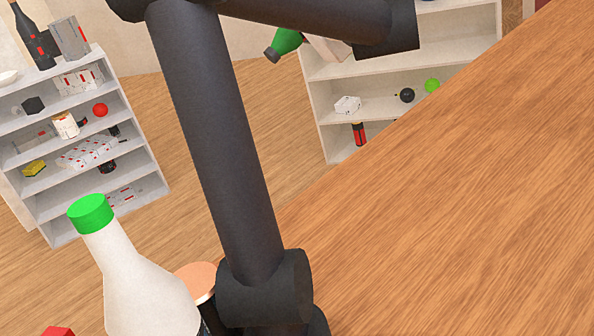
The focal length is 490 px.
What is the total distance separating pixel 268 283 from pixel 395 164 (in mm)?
434

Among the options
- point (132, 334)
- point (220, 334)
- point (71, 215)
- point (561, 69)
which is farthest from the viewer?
point (561, 69)

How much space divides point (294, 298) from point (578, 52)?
2.919 feet

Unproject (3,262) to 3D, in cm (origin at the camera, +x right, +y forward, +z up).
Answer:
(-137.7, 231.7, -44.5)

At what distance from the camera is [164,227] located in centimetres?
222.8

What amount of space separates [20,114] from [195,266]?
1951 mm

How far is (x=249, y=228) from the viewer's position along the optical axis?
0.472 metres

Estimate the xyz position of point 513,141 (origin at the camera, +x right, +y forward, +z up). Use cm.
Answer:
(36.3, 82.8, 4.4)

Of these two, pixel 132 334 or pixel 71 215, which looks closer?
pixel 71 215

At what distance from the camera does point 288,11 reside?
48.7cm

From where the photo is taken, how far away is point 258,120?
2921 mm

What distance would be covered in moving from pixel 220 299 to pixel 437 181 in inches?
16.92

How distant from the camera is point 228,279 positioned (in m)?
0.510

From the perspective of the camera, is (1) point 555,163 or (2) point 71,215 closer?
(2) point 71,215

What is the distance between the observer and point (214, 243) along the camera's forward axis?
2.037m

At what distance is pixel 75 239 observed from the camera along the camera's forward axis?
233.1 centimetres

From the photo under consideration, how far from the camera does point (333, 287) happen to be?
0.656 metres

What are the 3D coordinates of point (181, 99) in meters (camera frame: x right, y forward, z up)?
(-0.099, 0.424, 0.059)

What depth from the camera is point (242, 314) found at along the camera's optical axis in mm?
505

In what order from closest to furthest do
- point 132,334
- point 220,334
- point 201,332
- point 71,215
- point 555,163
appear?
point 71,215
point 132,334
point 201,332
point 220,334
point 555,163

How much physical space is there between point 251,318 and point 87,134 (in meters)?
1.915

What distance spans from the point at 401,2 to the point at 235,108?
0.988 ft

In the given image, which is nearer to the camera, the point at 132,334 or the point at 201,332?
the point at 132,334
